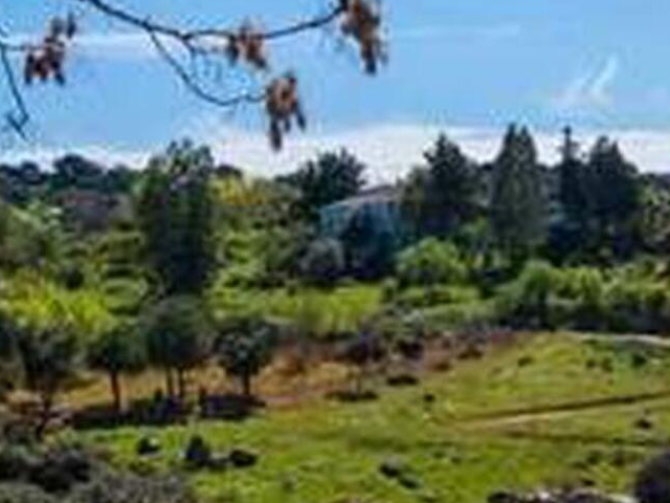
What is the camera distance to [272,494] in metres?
65.5

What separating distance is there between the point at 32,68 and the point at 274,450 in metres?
63.8

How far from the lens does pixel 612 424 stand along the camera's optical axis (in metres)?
79.7

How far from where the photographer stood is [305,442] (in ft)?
244

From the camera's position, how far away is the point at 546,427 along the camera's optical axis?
78995 millimetres

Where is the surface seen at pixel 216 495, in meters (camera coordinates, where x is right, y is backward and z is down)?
(-3.08, -64.29, 6.32)

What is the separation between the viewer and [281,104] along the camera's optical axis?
353 inches

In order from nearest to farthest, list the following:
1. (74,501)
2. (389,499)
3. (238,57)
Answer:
(238,57), (74,501), (389,499)

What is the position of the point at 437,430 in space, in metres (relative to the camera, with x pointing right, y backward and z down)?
(3.22, -78.26, 5.64)

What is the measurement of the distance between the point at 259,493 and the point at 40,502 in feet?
46.5

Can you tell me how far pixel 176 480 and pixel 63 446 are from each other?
3955 millimetres

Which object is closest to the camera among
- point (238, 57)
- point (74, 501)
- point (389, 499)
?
point (238, 57)

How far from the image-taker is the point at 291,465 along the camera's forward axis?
230 feet

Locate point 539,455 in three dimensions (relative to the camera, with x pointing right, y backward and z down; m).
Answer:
(6.10, -73.87, 6.07)

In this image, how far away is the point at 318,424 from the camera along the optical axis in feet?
259

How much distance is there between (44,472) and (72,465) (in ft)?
2.39

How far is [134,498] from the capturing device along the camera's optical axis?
2123 inches

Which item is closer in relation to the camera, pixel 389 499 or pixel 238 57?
pixel 238 57

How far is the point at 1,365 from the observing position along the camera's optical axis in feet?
238

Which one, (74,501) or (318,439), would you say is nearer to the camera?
(74,501)

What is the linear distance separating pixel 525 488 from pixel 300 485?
20.9ft

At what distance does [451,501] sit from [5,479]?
14023mm
